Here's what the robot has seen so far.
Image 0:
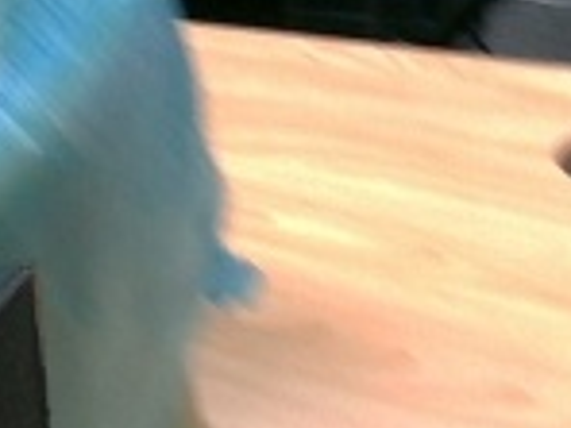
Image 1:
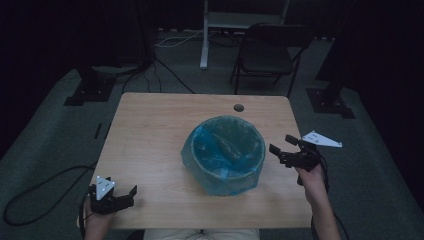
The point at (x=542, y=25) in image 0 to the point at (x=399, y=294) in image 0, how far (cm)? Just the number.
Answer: 167.5
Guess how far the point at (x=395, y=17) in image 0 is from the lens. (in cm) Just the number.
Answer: 174.1
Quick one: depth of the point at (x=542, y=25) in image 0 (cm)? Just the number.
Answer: 189.7
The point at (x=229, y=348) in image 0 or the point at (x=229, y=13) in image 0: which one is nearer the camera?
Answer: point at (x=229, y=348) in image 0
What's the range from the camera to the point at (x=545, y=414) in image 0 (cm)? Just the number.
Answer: 30.3
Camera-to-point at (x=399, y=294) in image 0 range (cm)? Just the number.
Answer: 37.2
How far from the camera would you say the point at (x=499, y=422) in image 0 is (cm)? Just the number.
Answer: 30.5
